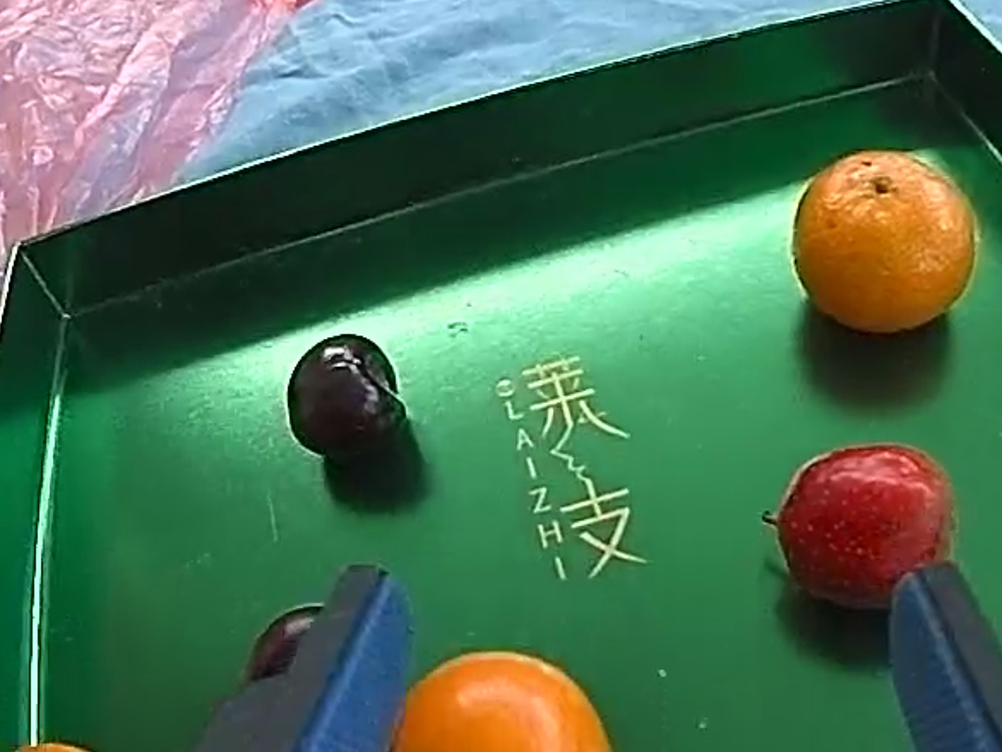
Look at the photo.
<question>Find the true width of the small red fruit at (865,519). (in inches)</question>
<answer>Approximately 1.4 in.</answer>
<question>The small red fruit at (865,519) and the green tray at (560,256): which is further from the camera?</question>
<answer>The green tray is further away.</answer>
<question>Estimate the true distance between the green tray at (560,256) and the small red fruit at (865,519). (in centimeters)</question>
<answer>They're about 12.9 cm apart.</answer>
